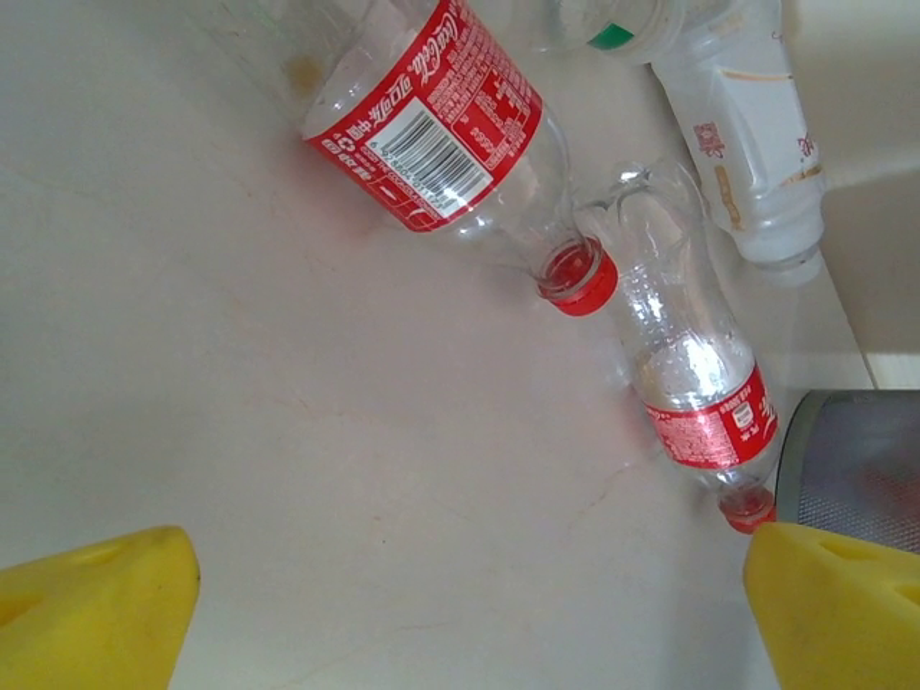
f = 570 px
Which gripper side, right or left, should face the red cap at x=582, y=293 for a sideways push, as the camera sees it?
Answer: right
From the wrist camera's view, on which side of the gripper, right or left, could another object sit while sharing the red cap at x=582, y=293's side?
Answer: right
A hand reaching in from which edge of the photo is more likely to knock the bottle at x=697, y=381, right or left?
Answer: right
